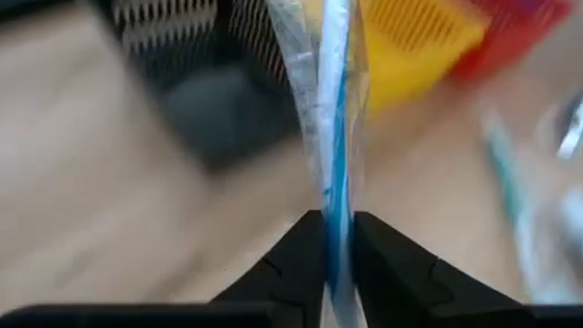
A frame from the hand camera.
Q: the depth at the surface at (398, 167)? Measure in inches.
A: 10.4 in
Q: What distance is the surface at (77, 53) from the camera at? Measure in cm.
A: 28.9 cm
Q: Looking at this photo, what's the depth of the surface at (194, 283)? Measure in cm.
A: 20.1 cm
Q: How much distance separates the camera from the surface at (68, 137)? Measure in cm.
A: 24.4 cm
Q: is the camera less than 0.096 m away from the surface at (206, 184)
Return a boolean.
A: false
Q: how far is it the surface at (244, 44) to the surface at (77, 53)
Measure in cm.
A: 12.3 cm
